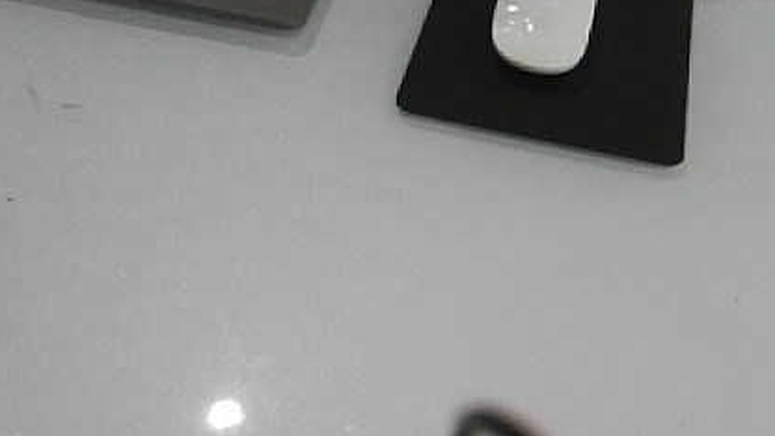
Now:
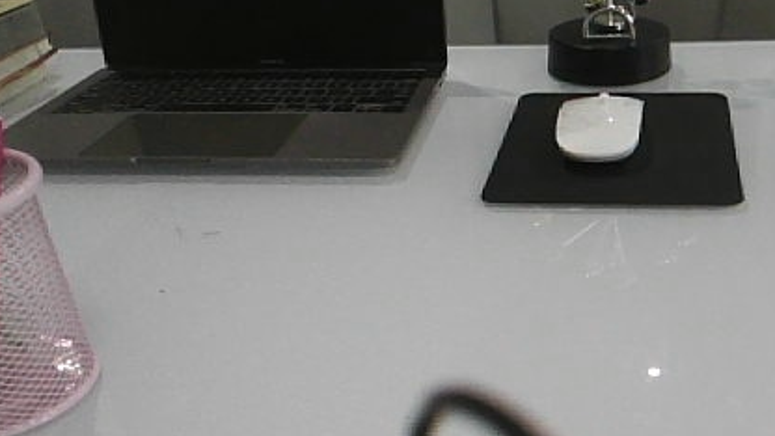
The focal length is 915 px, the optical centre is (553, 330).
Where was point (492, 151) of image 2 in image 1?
[418, 19]
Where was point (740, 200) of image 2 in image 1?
[680, 159]
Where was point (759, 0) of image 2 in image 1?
out of view
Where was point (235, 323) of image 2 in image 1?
[97, 264]
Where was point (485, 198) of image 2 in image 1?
[401, 103]
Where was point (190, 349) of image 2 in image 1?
[43, 299]
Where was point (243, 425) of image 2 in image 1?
[100, 429]
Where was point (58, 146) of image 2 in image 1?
out of view
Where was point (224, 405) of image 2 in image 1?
[80, 394]
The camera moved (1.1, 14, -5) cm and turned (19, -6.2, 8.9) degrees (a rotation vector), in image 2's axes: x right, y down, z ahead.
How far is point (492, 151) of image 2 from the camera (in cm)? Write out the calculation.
Same point in image 1: (418, 19)
Lens distortion: small
Corrected for the turn = (418, 19) rotated by (-19, 6.2, -8.9) degrees = (502, 350)
Disparity in y = 350 - 151 = 199 px
Pixels from centre = 350 - 330 = 20 px
Depth = (focal length × move down - pixels from centre × move ahead) / disparity = (915 × 14 - 20 × (-5)) / 199 = (12810 - (-100)) / 199 = 12910 / 199 = 64.9 cm
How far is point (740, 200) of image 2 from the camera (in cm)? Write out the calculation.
Same point in image 1: (680, 159)
Lens distortion: small
Corrected for the turn = (680, 159) rotated by (-19, 6.2, -8.9) degrees = (777, 438)
Disparity in y = 438 - 200 = 238 px
Pixels from centre = 438 - 330 = 108 px
Depth = (focal length × move down - pixels from centre × move ahead) / disparity = (915 × 14 - 108 × (-5)) / 238 = (12810 - (-540)) / 238 = 13350 / 238 = 56.1 cm
